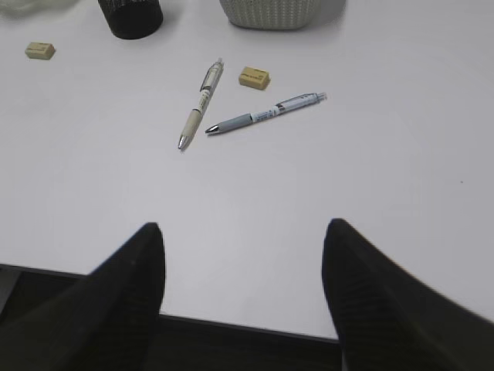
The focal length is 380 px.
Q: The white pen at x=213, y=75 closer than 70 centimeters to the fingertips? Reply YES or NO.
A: YES
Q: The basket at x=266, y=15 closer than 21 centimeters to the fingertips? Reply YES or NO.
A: NO
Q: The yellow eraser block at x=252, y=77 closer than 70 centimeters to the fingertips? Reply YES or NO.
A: YES
